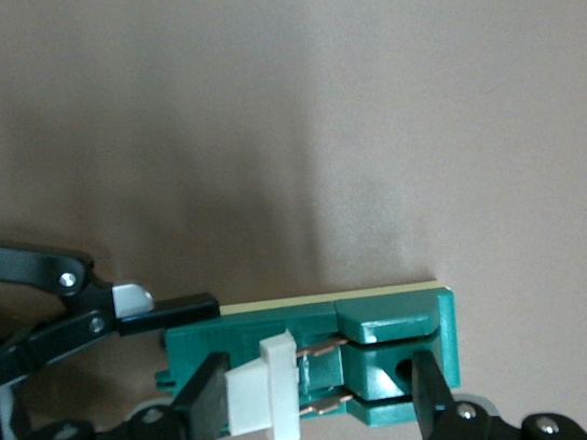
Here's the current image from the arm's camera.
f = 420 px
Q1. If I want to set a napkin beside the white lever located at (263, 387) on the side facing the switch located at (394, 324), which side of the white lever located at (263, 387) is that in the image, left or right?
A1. Right

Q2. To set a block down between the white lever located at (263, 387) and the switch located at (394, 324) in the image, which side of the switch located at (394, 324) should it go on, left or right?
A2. Left

